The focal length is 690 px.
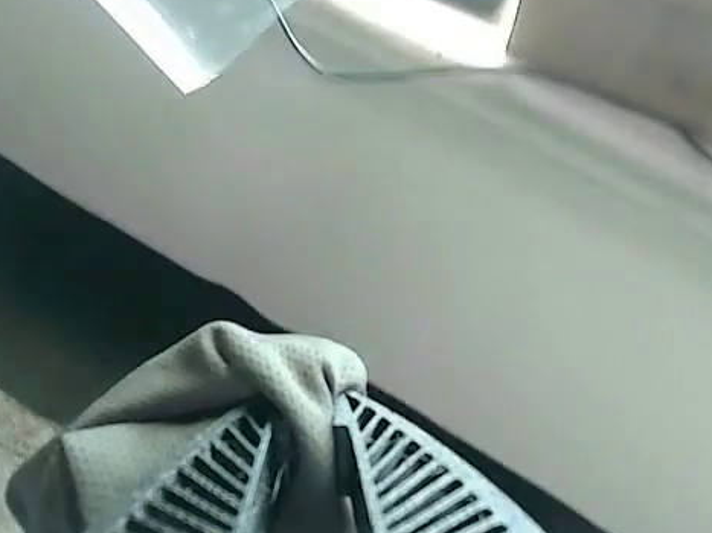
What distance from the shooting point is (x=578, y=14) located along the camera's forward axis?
0.396m

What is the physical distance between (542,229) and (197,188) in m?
0.261

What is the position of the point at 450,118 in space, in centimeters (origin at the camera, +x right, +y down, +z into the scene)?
(5.6, -8.8, 41.2)

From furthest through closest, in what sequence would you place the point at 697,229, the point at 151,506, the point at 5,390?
1. the point at 5,390
2. the point at 697,229
3. the point at 151,506

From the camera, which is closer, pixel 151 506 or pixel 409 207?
pixel 151 506

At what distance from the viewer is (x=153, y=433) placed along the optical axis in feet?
0.419

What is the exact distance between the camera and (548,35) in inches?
16.07

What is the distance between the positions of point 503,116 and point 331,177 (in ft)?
0.402

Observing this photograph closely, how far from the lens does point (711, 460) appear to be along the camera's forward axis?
436 millimetres

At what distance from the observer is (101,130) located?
0.547m

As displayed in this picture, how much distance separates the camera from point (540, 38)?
0.411 m

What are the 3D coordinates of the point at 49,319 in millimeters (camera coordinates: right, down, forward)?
(-239, 41, 539)

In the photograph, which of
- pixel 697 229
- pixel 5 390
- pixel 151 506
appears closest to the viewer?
pixel 151 506

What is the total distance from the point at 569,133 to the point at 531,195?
4.0 centimetres

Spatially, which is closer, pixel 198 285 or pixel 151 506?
pixel 151 506

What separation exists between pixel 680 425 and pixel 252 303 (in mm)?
324

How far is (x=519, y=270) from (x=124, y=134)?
31.7 cm

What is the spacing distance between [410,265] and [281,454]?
359mm

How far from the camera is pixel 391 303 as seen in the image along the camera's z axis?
0.496m

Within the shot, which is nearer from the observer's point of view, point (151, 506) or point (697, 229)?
point (151, 506)

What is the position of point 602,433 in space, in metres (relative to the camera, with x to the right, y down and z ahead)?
(0.165, 0.112, 0.465)

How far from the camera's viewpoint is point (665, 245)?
0.383 metres

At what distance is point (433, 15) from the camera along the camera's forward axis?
44.8cm
